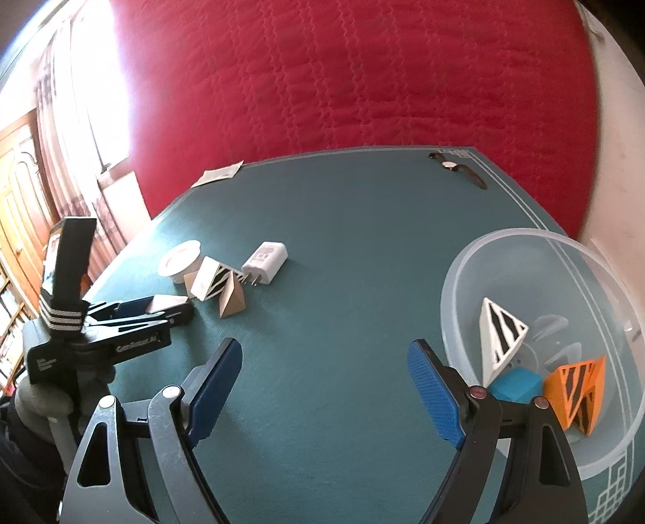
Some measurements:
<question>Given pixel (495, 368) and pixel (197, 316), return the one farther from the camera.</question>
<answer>Pixel (197, 316)</answer>
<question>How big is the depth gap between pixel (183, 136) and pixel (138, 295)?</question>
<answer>36.3 cm</answer>
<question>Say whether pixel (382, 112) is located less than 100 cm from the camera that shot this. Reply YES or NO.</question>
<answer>YES</answer>
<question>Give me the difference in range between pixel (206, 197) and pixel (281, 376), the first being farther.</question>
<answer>33.6 cm</answer>
